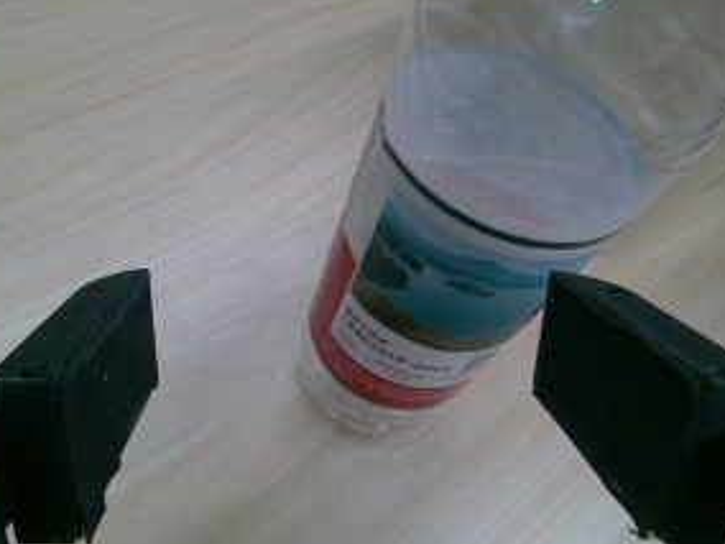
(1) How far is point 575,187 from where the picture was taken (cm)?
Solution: 11.6 cm.
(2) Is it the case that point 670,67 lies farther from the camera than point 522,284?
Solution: Yep.
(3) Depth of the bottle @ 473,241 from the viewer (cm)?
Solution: 11.9 cm.
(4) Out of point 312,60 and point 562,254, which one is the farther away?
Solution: Point 312,60.
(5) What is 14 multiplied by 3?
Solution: 14 multiplied by 3 is 42.
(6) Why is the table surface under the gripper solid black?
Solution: The table surface isn't black; it is a pale wood-grain colour.
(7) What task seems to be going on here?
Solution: Grasping a bottle
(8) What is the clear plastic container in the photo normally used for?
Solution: It is normally used for holding a drink such as water.
